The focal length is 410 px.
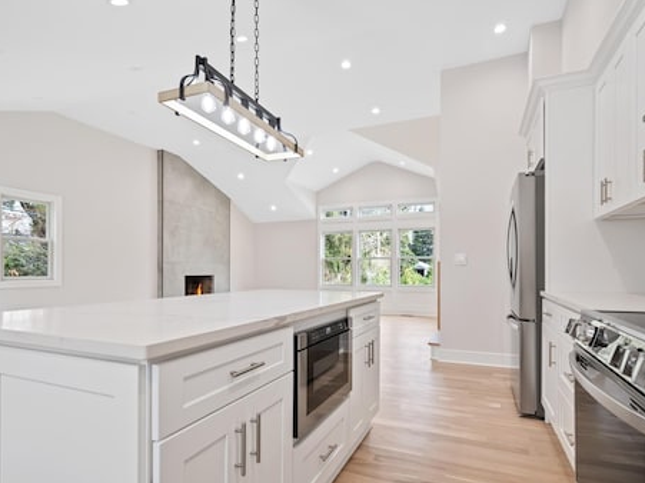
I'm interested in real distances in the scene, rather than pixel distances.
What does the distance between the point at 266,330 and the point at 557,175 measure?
230cm

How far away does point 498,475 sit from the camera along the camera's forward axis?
6.85 ft

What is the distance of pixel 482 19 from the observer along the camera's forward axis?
388 cm

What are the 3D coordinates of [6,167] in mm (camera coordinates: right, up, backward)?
(-4152, 955, -5574)

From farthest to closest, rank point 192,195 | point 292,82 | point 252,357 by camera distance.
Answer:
point 192,195, point 292,82, point 252,357

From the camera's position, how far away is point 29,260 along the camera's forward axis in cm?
589

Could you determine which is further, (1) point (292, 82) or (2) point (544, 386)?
(1) point (292, 82)

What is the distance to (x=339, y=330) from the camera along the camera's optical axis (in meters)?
1.98

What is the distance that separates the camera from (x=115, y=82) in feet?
15.1

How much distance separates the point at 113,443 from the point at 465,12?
4.13 m

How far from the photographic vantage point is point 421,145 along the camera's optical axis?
7532 millimetres

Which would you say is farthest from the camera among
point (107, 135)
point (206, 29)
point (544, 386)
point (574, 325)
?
point (107, 135)

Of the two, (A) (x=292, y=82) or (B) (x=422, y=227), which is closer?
(A) (x=292, y=82)

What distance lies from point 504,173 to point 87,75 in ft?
14.4

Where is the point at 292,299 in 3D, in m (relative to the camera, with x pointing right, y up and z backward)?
(-0.15, -0.30, -2.13)

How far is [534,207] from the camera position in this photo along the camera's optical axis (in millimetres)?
2960

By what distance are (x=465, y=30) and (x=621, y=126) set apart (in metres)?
2.36

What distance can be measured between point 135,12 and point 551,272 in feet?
11.2

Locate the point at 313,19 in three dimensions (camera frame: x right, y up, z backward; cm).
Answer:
(-7, 192, -372)

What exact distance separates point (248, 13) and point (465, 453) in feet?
11.6

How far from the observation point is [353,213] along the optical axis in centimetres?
1048

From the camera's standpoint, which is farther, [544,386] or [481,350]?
[481,350]

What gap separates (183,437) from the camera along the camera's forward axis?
98 cm
